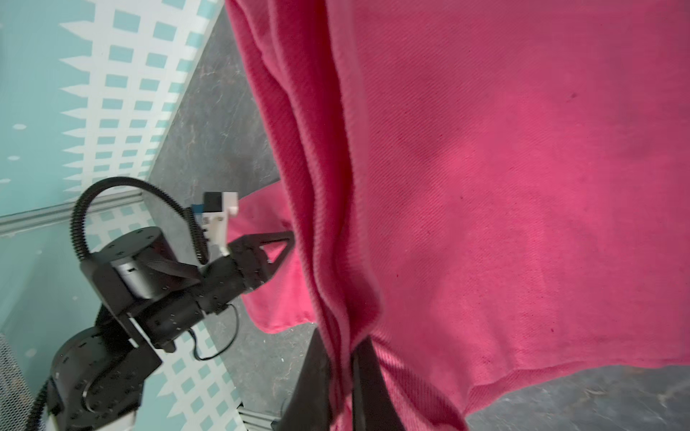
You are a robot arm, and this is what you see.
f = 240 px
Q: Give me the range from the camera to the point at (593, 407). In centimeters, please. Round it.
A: 24 cm
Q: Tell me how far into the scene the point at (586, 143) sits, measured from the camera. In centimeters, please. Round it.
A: 16 cm
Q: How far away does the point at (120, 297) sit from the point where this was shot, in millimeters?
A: 249 mm
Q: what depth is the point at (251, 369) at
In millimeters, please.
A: 618 mm
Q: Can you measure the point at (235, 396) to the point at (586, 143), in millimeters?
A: 1001 mm
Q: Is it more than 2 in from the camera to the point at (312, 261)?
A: Yes
